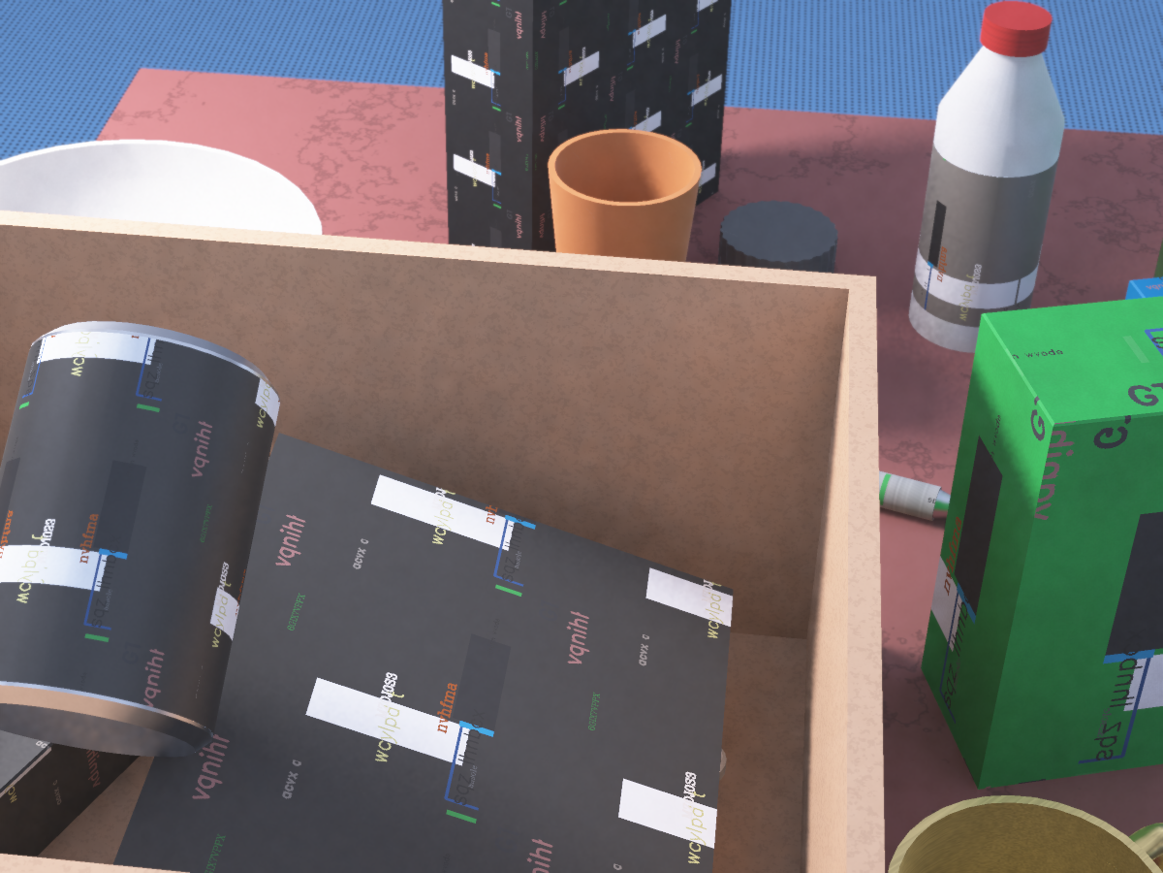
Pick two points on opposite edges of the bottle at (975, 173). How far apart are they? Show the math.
Real size ~ 5.7 cm
Opposite edges: (929, 166), (1053, 186)
Size in pixels = sqrt((1053 - 929)**2 + (186 - 166)**2) = 126 px
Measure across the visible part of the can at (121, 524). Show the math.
Real size ~ 12.3 cm
Opposite edges: (77, 746), (161, 328)
Size in pixels = sqrt((161 - 77)**2 + (746 - 328)**2) = 426 px
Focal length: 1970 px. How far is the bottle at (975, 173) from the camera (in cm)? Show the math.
Distance = focal length * real size / size in pixels = 1970 * 5.7 / 126 = 89.1 cm
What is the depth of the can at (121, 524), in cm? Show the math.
Distance = focal length * real size / size in pixels = 1970 * 12.3 / 426 = 56.9 cm
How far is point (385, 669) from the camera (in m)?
0.63
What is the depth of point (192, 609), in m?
0.54
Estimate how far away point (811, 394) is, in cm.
71.4
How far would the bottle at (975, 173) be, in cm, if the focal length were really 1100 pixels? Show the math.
Distance = focal length * real size / size in pixels = 1100 * 5.7 / 126 = 49.8 cm
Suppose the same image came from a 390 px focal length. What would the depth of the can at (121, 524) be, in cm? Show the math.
Distance = focal length * real size / size in pixels = 390 * 12.3 / 426 = 11.3 cm
